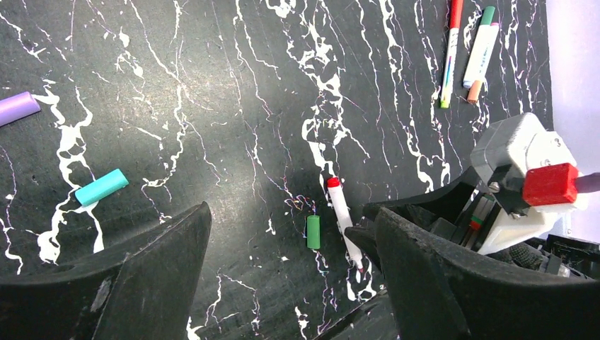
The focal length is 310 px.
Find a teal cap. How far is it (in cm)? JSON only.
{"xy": [111, 182], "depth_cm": 20.3}
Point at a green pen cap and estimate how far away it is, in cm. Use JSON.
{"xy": [313, 221], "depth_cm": 29.3}
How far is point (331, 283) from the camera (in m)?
0.317
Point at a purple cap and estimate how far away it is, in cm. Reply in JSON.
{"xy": [19, 105], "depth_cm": 17.7}
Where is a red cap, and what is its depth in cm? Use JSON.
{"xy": [334, 180], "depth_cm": 30.0}
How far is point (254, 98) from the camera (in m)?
0.260
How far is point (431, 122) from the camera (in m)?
0.383
